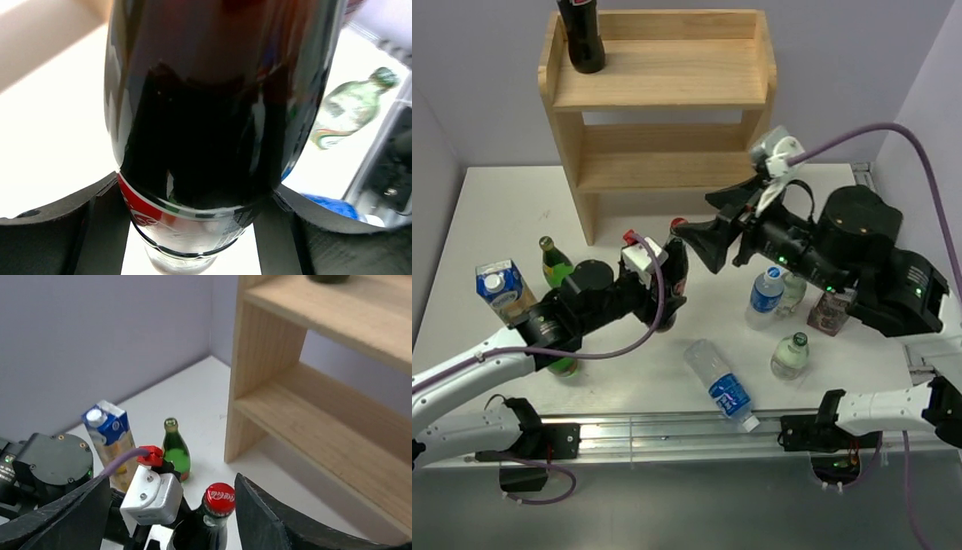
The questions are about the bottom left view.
The along-axis distance from the fingertips to the cola bottle at pixel (198,545) works out to 34 millimetres.
The TCP must translate sideways to align with the cola bottle at pixel (198,545), by 22 millimetres to the right.
The cap at pixel (219,498) lies ahead of the gripper tips, along the gripper axis, by 37 millimetres.
To be in line with the cap at pixel (219,498), the fingertips should slide 35 millimetres to the right.
